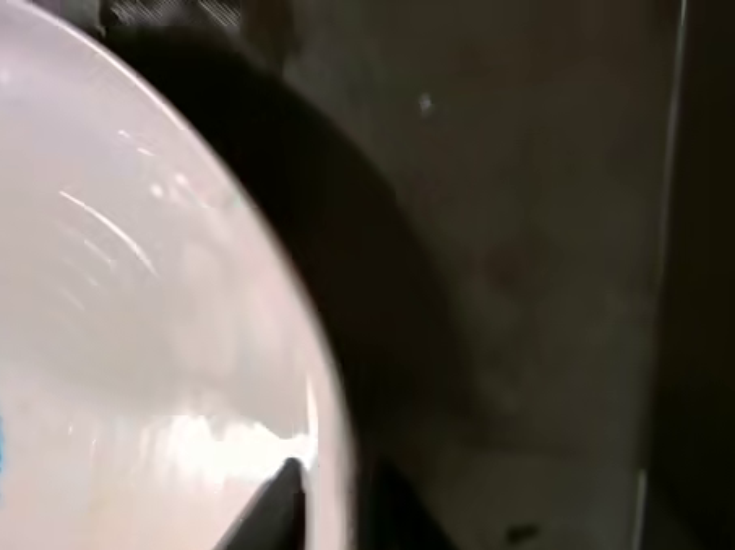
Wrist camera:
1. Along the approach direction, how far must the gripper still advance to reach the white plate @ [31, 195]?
37 millimeters
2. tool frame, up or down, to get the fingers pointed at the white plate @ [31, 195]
up
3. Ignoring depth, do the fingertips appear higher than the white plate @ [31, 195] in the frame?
no
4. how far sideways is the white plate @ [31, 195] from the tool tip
65 millimeters to the left
